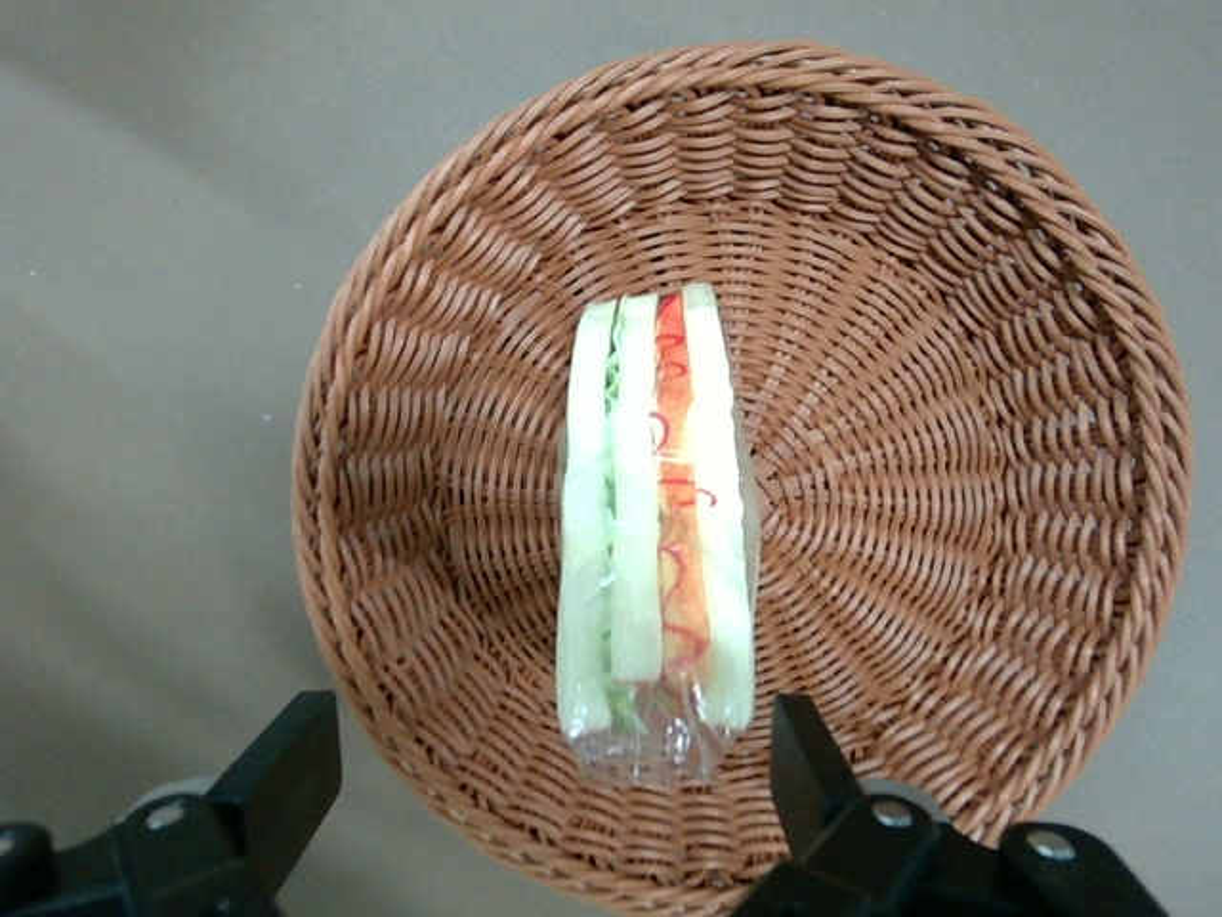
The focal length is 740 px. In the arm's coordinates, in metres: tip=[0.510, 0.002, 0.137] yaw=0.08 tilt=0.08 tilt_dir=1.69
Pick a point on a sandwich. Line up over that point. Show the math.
Sandwich: pixel (653, 526)
Going straight down, the gripper lands at: (565, 681)
Error right in the picture: about 0.023 m
Error up in the picture: about 0.033 m
Picture right, in the arm's axes = (cos(yaw), sin(yaw)) = (cos(0.08), sin(0.08)) = (0.997, 0.080)
Picture up, in the arm's axes = (-sin(yaw), cos(yaw)) = (-0.080, 0.997)
Move = error right * picture right + error up * picture up = 0.023 * (0.997, 0.080) + 0.033 * (-0.080, 0.997) = (0.020, 0.035) m
Goal = tip + move = (0.510, 0.002) + (0.020, 0.035) = (0.530, 0.037) m
Distance to move = sqrt(0.020^2 + 0.035^2) = 0.040 m
Already lined up (within 0.02 m)? 0.040 >= 0.02, so no
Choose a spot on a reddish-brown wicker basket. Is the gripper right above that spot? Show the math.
Reddish-brown wicker basket: pixel (955, 480)
Going straight down, the gripper lands at: (565, 681)
Error right in the picture: about 0.141 m
Error up in the picture: about 0.036 m
Picture right, in the arm's axes = (cos(yaw), sin(yaw)) = (cos(0.08), sin(0.08)) = (0.997, 0.080)
Picture up, in the arm's axes = (-sin(yaw), cos(yaw)) = (-0.080, 0.997)
Move = error right * picture right + error up * picture up = 0.141 * (0.997, 0.080) + 0.036 * (-0.080, 0.997) = (0.138, 0.047) m
Goal = tip + move = (0.510, 0.002) + (0.138, 0.047) = (0.648, 0.049) m
Distance to move = sqrt(0.138^2 + 0.047^2) = 0.146 m
Lined up (within 0.02 m)? 0.146 >= 0.02, so no
